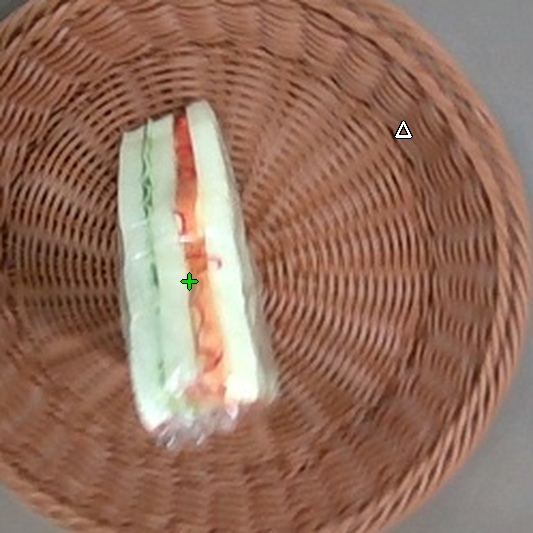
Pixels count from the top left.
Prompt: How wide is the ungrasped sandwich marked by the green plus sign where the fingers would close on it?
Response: 53 millimetres.

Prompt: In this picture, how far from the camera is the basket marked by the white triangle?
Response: 383 millimetres.

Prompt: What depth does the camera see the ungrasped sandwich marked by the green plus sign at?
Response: 334 millimetres.

